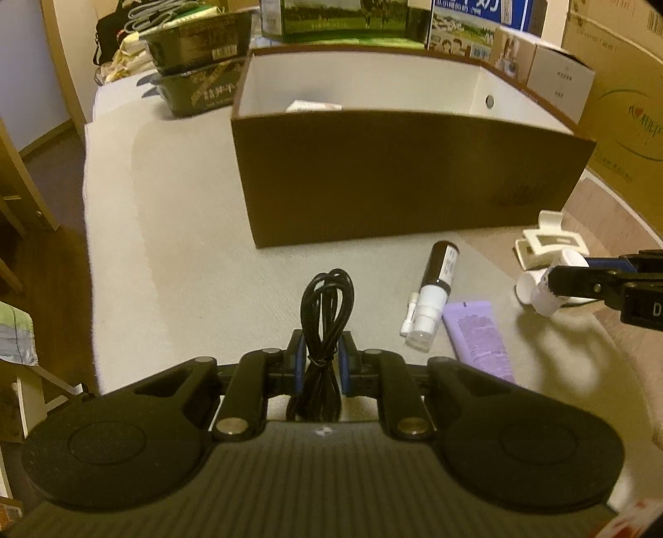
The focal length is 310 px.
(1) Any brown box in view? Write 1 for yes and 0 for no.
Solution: 1
